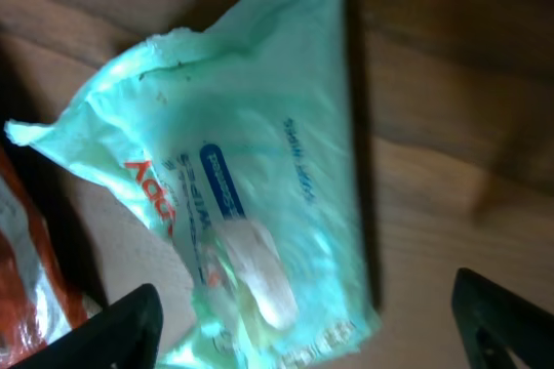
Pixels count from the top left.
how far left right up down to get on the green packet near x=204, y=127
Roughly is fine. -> 2cm to the left; 5cm up.
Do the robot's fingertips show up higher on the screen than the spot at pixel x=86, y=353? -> Yes.
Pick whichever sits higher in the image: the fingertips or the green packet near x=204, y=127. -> The green packet near x=204, y=127.
